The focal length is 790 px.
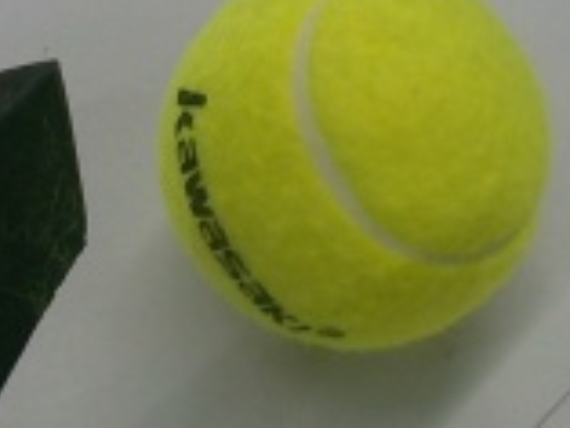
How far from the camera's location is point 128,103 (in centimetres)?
17.7

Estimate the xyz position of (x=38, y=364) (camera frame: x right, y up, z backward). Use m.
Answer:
(-0.045, -0.027, -0.152)

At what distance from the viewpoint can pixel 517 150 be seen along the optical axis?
11.3cm

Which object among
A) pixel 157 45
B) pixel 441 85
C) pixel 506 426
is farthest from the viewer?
pixel 157 45

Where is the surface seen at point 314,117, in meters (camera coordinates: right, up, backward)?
(0.004, 0.013, -0.106)

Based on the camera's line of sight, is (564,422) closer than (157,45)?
Yes

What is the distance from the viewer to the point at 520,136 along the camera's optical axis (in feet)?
0.37

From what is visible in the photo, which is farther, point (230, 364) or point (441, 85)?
point (230, 364)

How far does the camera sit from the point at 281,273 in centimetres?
11.4

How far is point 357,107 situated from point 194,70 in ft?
0.10

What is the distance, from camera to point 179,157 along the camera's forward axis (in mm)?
120

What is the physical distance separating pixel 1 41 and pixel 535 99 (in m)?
0.12

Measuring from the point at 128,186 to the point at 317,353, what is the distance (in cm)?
5.3

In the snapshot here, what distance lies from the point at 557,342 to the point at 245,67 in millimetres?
86

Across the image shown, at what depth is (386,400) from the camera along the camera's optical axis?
148mm

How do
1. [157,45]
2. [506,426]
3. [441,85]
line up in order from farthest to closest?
[157,45]
[506,426]
[441,85]

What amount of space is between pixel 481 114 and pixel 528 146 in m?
0.01

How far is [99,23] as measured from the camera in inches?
7.37

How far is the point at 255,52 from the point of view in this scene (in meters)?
0.11

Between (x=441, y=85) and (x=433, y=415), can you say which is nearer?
(x=441, y=85)

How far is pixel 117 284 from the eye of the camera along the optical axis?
0.521 ft

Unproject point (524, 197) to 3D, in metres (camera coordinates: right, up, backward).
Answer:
(0.037, 0.002, -0.116)

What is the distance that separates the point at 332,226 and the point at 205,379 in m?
0.06
